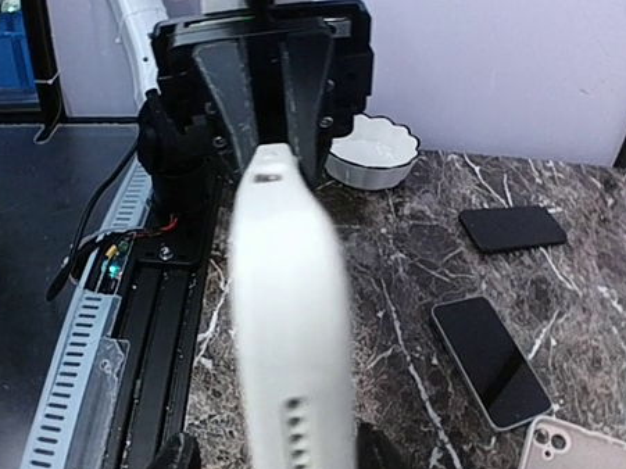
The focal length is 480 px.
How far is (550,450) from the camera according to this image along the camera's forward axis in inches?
13.84

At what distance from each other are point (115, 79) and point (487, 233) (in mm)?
570

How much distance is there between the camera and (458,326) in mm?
447

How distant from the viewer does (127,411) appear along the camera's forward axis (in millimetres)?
351

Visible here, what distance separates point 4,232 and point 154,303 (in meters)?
0.221

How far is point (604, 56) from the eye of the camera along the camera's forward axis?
0.650 m

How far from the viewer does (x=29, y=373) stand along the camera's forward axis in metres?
0.356

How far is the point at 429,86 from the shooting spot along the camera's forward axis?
0.680m

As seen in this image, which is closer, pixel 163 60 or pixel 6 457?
pixel 163 60

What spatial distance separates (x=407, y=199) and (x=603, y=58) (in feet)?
1.441

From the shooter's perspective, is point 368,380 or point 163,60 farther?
point 368,380

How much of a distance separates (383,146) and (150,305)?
0.380 meters

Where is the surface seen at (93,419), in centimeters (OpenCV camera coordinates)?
(-17.5, 15.3, 33.9)

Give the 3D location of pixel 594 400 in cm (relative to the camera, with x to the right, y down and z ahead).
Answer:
(27.8, 16.4, 39.4)

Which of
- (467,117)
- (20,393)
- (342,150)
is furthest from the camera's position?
(467,117)

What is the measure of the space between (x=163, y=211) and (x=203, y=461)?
0.285m

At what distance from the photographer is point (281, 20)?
196 millimetres

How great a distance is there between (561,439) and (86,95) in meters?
0.760

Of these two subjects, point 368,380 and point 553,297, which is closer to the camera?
point 368,380

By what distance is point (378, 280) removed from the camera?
1.612 ft

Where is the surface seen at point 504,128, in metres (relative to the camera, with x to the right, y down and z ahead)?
(0.319, -0.171, 0.731)

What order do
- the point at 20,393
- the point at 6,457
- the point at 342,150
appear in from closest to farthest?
the point at 6,457
the point at 20,393
the point at 342,150

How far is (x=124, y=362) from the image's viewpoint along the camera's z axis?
383 mm
